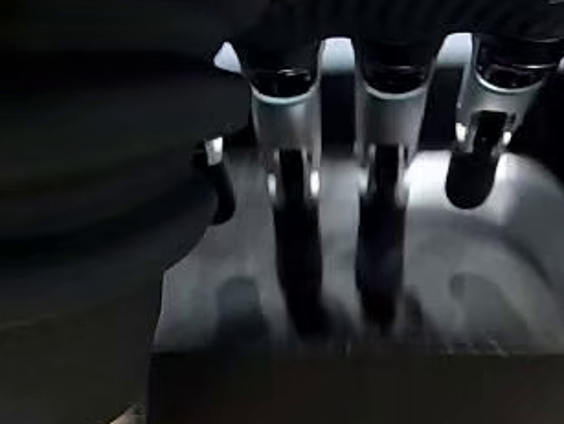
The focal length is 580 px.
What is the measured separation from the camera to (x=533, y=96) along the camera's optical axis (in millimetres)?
124

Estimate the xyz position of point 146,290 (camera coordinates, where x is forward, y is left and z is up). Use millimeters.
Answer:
(67, 15, -9)

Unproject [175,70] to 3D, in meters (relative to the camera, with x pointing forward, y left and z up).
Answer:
(0.058, 0.009, 0.013)

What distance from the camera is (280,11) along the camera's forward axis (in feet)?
0.295

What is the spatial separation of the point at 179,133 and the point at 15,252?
0.018 meters

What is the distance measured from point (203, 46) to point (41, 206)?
0.021m

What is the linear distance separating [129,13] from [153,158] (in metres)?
0.013

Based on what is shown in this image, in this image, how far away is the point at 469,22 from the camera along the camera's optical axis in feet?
0.299

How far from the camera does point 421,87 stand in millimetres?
135

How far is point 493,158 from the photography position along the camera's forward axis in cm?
14.4

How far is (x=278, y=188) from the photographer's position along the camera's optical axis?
0.159m

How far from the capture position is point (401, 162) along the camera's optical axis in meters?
0.150

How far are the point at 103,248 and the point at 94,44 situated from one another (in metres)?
0.018

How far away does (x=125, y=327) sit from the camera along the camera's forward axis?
0.067 m

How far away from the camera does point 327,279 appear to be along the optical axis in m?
0.193

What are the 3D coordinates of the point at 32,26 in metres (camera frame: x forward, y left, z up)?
(0.048, 0.018, 0.013)

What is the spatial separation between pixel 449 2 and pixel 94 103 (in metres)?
0.057
